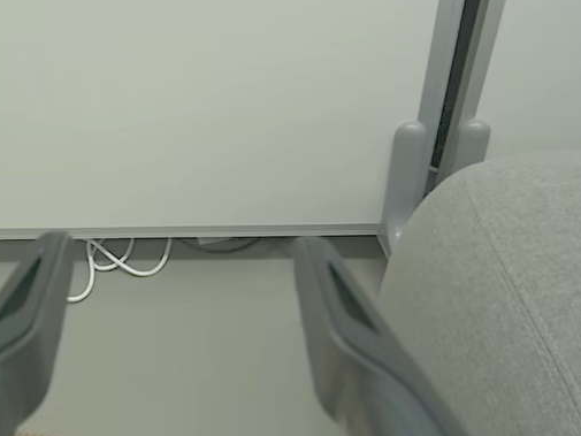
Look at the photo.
Prompt: Which is closer: the spot at pixel [265, 181], the spot at pixel [451, 306]?
Response: spot at pixel [451, 306]

Prompt: How far into the scene is the spot at pixel [213, 288], counting from the camera in centimeters?
Response: 85.1

Prompt: Please determine whether the spot at pixel [486, 144] is closer to the camera than the spot at pixel [40, 8].
Response: no

Prompt: What's the depth to the spot at pixel [58, 221] in centimeters?
Response: 80.4

Prompt: Give the depth of the spot at pixel [152, 155] relative to the camera. I need it in centimeters.
Response: 76.4

